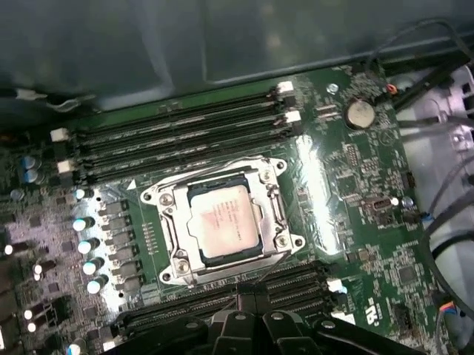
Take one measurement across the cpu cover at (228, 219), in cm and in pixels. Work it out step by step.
Physical size ~ 8.3 cm
Endpoints: (163, 236), (283, 206)
Size in the image = sqrt((283 - 163)**2 + (236 - 206)**2) = 124 px
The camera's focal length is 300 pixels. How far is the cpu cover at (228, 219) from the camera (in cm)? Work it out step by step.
Distance from the camera = focal length * physical size / size in the image = 300 * 8.3 / 124 = 20.1 cm
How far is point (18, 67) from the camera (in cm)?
13.1
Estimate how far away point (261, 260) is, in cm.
20.3
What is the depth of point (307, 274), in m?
0.204
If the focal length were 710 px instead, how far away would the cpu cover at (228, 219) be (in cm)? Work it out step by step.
Distance from the camera = focal length * physical size / size in the image = 710 * 8.3 / 124 = 47.5 cm
